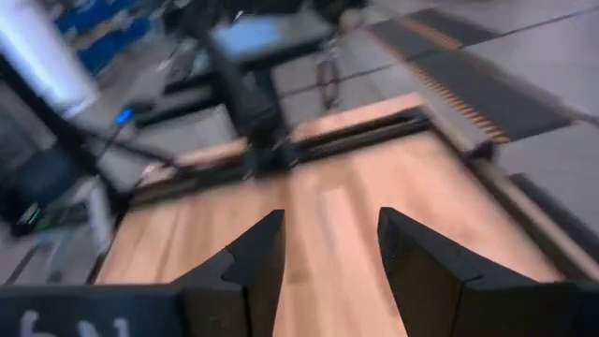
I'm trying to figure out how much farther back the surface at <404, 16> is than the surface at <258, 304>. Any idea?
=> approx. 13.7 ft
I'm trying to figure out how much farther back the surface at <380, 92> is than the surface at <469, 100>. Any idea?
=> approx. 1.3 ft
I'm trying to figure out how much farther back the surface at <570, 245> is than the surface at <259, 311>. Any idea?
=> approx. 1.1 ft
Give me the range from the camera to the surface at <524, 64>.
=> approx. 8.4 ft
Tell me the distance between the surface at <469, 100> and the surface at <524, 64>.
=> approx. 2.5 ft
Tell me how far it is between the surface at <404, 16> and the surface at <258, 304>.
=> approx. 16.2 ft
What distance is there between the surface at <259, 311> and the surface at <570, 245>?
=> approx. 1.7 ft
